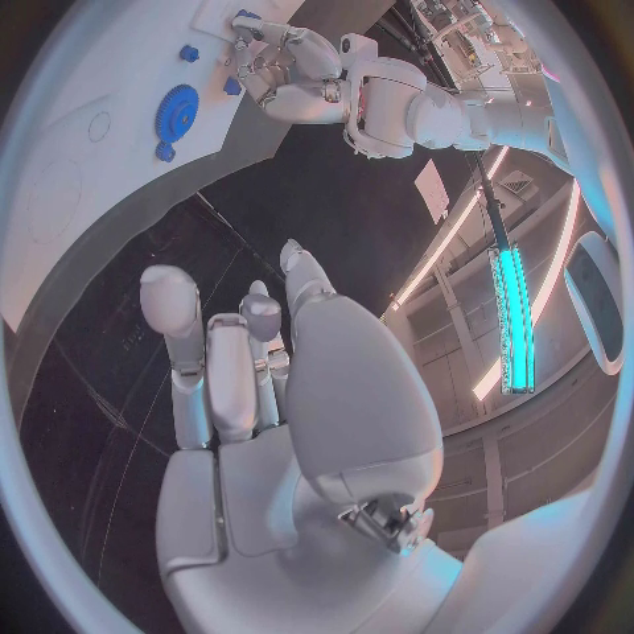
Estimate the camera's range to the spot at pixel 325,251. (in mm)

approximately 1001 millimetres

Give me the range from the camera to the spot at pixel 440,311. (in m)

approximately 2.437 metres

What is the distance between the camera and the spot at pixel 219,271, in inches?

approximately 30.7 inches

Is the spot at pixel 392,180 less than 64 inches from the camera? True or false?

true

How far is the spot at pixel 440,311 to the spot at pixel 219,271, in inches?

approximately 119.2 inches

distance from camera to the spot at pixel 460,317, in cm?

approximately 184.3 centimetres

